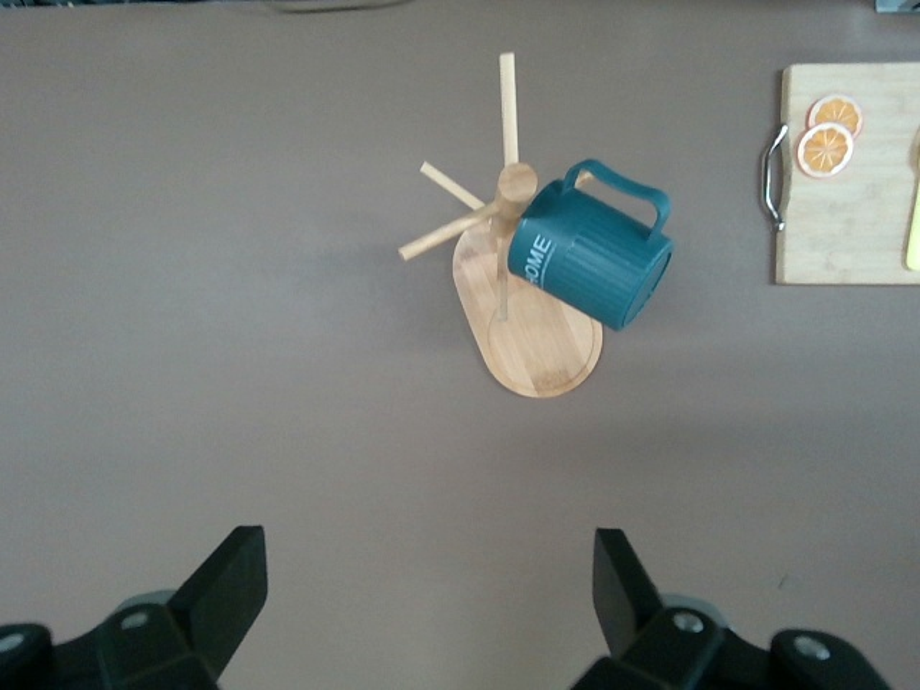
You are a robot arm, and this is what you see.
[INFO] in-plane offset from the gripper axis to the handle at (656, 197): 13 centimeters right; 14 centimeters up
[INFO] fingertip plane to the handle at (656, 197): 21 centimeters
